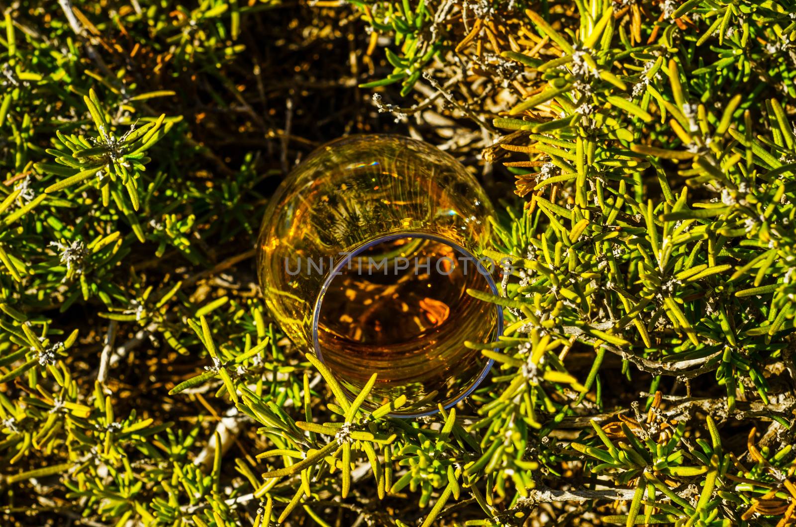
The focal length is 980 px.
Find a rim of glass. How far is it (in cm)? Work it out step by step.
Pixel: (399, 237)
Endpoints: (334, 267), (497, 349)
Span in pixels = sqrt((497 - 334)**2 + (349 - 267)**2) = 182 px
Physical span ~ 6.0 cm
Depth = focal length * physical span / span in pixels = 980 * 6.0 / 182 = 32.3 cm
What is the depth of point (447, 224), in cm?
33.0
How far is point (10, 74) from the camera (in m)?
0.351
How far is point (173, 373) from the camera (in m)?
0.408
